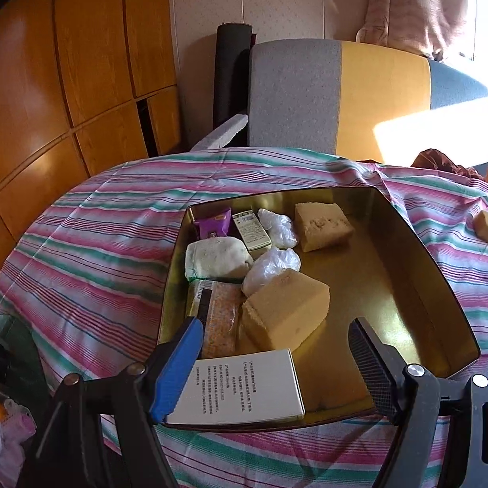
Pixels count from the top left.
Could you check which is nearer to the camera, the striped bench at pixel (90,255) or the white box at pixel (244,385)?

The white box, I think.

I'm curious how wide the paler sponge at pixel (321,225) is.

2.9 inches, roughly.

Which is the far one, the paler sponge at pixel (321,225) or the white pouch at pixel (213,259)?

I think the paler sponge.

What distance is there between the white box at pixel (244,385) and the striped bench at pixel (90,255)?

Roughly 14.0 inches.

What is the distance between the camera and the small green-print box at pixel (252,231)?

11.9 inches.

